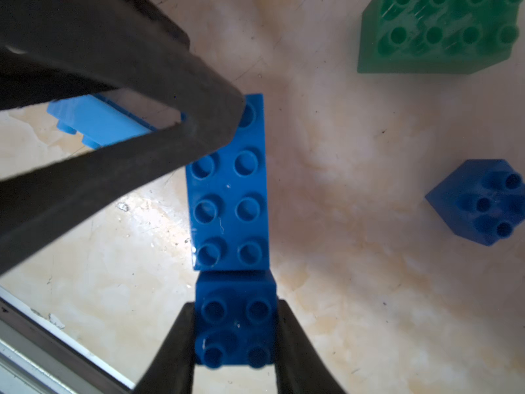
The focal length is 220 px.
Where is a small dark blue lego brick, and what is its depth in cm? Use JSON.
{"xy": [236, 297], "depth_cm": 8.3}
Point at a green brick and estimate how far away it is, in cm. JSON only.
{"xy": [419, 36], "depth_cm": 10.9}
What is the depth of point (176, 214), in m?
0.150
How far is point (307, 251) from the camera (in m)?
0.146
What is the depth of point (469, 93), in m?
0.129
